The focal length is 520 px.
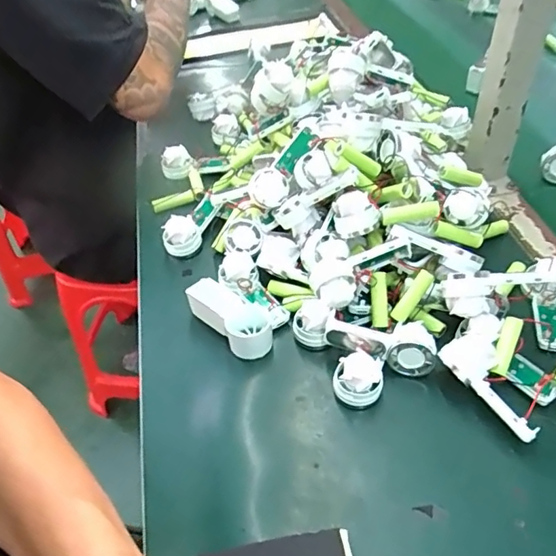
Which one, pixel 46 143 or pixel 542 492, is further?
pixel 46 143

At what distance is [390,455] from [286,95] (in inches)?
16.92

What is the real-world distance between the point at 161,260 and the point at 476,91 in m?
0.583

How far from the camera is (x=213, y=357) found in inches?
18.85

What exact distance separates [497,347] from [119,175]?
635 millimetres

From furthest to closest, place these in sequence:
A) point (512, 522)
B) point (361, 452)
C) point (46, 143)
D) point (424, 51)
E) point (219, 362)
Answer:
point (424, 51), point (46, 143), point (219, 362), point (361, 452), point (512, 522)

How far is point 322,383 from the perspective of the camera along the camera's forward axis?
450mm

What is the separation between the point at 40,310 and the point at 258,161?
1353 mm

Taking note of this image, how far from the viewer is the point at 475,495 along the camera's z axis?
369 millimetres

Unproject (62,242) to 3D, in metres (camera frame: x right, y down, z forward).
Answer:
(-0.378, -0.062, 0.928)

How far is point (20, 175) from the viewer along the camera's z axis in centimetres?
85.4

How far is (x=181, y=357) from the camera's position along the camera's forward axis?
48.0 cm

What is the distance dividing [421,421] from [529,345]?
12.4 cm

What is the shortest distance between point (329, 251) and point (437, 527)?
24.9cm

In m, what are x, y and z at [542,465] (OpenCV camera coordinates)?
(0.198, 0.141, 0.382)

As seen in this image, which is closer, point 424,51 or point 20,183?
point 20,183

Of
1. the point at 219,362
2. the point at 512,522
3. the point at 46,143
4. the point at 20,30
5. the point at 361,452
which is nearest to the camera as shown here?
the point at 512,522

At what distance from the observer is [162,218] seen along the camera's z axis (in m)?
0.659

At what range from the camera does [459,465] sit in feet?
1.271

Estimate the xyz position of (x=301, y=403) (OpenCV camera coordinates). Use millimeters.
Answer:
(20, 107, 439)

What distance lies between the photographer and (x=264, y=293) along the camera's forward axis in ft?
1.707

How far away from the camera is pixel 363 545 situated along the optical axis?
34.9 centimetres

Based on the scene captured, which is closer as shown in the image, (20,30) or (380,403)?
(380,403)
